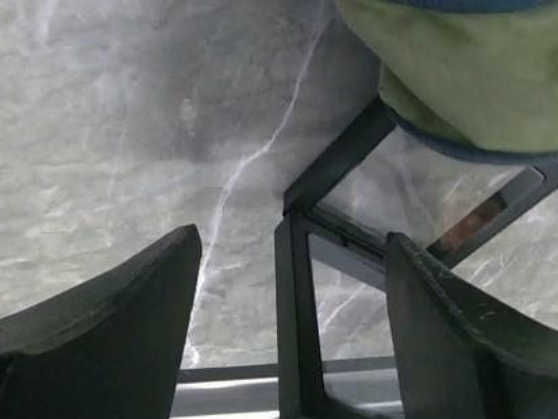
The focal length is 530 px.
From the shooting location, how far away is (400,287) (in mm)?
122

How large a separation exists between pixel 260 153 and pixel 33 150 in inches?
2.80

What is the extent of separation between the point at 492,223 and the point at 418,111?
7.5 centimetres

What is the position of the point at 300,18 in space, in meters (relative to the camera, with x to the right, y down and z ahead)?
(0.006, -0.052, 0.141)

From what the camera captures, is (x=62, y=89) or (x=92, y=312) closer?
(x=92, y=312)

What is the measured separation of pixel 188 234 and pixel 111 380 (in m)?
0.055

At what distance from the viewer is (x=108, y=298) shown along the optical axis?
0.095m

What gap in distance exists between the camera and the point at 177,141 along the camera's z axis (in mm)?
168

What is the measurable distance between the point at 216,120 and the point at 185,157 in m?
0.018

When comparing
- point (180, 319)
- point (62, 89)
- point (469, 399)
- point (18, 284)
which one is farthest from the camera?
point (18, 284)

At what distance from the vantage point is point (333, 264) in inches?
7.06

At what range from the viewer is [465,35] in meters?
0.118

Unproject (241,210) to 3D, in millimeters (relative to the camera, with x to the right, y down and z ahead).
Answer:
(-13, 0, 189)

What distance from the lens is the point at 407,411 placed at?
0.373 ft

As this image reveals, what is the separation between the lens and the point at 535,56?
0.122 meters

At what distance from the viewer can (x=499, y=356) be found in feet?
0.208

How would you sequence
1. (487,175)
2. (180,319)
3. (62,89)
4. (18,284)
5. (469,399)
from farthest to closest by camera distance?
(18,284), (487,175), (62,89), (180,319), (469,399)

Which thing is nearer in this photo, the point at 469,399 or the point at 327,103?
the point at 469,399

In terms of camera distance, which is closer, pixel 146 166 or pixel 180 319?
pixel 180 319

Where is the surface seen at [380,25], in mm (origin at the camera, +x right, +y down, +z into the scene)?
(23, -42, 115)

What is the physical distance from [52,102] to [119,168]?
29mm

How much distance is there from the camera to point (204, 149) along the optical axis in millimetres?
170

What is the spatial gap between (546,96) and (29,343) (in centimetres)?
11.8
